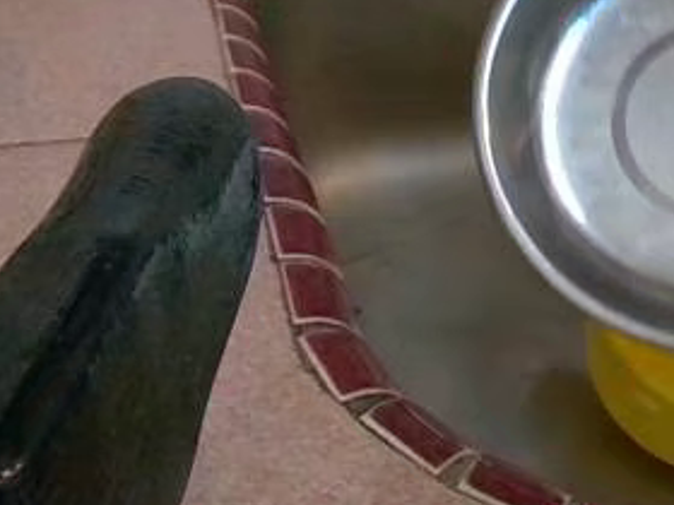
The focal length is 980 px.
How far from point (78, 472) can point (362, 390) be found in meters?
0.115

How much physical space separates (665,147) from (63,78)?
0.167 meters

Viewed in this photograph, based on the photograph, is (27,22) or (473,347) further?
(473,347)

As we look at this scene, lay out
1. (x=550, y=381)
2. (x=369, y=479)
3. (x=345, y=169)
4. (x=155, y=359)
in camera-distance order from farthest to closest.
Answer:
(x=345, y=169) → (x=550, y=381) → (x=369, y=479) → (x=155, y=359)

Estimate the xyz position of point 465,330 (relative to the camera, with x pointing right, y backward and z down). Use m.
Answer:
(0.053, -0.396, 0.032)

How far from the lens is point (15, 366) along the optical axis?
0.217 ft

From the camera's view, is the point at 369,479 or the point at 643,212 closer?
the point at 369,479

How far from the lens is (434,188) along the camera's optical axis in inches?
18.05

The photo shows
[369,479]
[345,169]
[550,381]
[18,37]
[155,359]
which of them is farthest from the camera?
[345,169]

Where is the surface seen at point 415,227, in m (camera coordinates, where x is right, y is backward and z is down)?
(0.036, -0.441, -0.012)

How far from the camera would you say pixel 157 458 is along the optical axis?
81mm

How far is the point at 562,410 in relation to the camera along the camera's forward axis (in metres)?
0.360

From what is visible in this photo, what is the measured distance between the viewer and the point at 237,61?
0.871ft

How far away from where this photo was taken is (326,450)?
0.172 metres

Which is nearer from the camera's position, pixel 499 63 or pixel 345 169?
pixel 499 63

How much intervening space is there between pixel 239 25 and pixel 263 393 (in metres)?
0.139

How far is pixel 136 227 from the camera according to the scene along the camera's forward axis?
0.257 feet

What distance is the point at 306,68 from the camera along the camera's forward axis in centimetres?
40.0

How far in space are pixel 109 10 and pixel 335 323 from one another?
0.143m

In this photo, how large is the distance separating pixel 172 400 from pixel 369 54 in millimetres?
359

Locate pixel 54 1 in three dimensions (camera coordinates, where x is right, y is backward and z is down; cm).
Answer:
(-8.2, -29.1, -7.4)

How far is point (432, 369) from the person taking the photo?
379mm

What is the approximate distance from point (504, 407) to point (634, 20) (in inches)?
6.27
